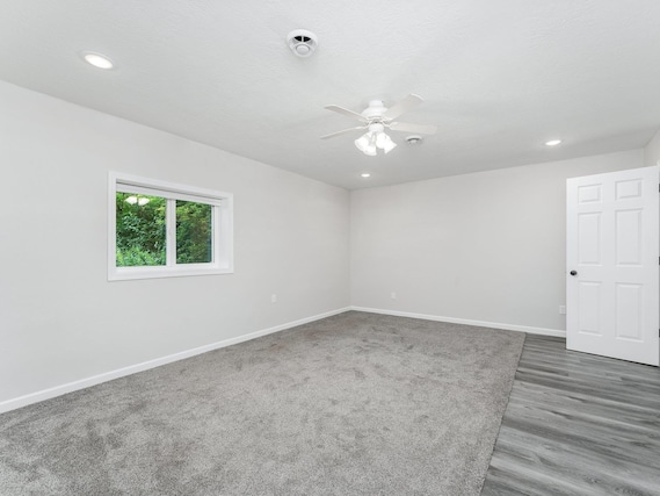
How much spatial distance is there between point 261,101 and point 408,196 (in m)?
3.52

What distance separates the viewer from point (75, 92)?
2.58 m

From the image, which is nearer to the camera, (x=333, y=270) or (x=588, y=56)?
(x=588, y=56)

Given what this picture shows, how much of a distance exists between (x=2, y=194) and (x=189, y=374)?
2.06 meters

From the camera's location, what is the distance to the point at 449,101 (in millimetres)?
2538

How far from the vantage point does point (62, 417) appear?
2.34m

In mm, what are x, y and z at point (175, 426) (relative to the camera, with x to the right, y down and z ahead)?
(-1046, 1219, 2163)

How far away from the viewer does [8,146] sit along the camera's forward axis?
2.49m

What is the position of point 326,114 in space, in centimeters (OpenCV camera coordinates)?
(-3, -121, 282)

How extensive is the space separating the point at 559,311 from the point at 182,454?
464 centimetres

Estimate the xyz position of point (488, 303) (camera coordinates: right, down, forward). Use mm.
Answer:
(2476, 867, 4688)

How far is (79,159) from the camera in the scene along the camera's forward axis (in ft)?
9.28

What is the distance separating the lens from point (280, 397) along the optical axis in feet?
8.33

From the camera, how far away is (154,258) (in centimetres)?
353

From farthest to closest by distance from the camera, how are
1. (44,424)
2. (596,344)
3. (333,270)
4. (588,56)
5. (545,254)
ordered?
(333,270), (545,254), (596,344), (44,424), (588,56)

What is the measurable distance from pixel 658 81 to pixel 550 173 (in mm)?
2151

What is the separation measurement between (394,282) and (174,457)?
4.41 metres

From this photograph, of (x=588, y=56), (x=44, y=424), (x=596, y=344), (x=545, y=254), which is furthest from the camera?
(x=545, y=254)

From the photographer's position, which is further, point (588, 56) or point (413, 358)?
point (413, 358)

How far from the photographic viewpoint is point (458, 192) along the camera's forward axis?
195 inches

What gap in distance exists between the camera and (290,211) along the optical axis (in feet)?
16.2

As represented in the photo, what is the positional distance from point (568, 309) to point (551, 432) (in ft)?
7.24

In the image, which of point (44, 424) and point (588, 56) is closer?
point (588, 56)
